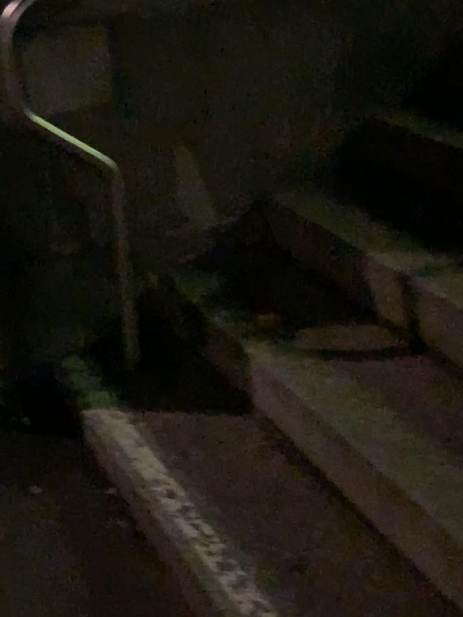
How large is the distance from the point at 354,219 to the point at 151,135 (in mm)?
532

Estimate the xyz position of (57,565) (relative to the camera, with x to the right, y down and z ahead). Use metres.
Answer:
(-0.34, 0.51, 1.86)

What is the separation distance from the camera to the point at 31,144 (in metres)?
2.11

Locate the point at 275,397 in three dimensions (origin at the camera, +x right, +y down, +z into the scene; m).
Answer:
(0.09, 0.18, 1.98)

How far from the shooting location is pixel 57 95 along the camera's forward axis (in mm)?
2106

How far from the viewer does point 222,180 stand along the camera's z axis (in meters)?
2.43

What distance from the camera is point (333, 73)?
247cm

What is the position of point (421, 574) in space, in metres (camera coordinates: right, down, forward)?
(0.32, 0.45, 1.63)

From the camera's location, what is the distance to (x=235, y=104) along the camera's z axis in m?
2.34

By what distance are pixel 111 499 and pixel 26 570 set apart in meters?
0.24

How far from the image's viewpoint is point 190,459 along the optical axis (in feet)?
6.49

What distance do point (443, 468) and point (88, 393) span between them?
91 cm

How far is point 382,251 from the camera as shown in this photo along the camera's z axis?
213 centimetres

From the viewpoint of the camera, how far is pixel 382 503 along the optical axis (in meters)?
1.70

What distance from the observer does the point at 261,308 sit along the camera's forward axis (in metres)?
2.27
